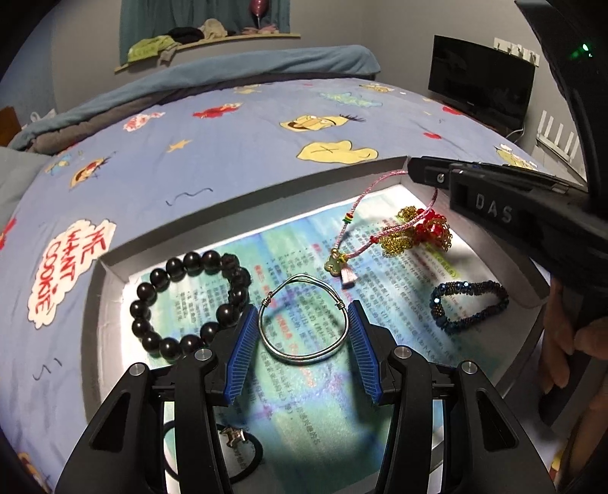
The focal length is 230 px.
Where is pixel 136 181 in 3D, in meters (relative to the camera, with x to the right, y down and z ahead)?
(-0.239, -0.099, 0.262)

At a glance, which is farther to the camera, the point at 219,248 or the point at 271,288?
the point at 219,248

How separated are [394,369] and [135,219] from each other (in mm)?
263

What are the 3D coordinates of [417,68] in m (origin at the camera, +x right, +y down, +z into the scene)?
(0.853, -1.378, 1.204)

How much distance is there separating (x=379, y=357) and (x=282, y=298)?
8.3 centimetres

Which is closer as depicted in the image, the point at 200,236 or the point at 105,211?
the point at 200,236

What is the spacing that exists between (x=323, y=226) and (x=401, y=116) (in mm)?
416

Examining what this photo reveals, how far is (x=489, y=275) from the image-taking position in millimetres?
148

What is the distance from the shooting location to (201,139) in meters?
0.342

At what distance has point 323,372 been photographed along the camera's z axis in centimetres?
11.4

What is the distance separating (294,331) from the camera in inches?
5.17

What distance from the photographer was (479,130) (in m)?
0.446

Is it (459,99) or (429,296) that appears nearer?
(429,296)

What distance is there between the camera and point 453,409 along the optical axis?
52 millimetres

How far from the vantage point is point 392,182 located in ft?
0.718

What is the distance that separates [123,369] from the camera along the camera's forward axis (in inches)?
4.14

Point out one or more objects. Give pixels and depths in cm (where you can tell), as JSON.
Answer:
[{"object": "pink cord bracelet", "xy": [351, 212]}, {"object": "black bead bracelet", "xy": [189, 304]}, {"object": "dark blue beaded bracelet", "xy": [467, 304]}, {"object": "grey tray", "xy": [243, 200], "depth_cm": 16.5}, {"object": "star charm", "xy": [231, 436], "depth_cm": 8.7}, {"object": "silver wire bangle", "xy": [304, 357]}]

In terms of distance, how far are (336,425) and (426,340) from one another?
0.241 feet
